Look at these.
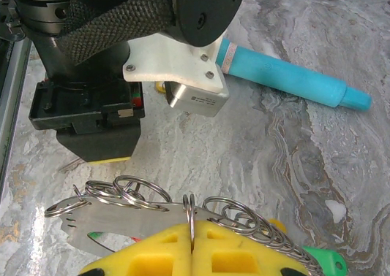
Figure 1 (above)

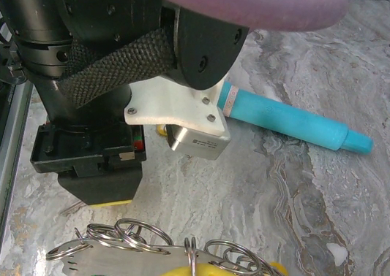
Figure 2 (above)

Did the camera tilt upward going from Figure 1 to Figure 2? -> Yes
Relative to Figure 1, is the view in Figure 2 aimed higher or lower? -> Higher
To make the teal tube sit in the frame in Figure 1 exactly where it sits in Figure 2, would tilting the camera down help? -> No
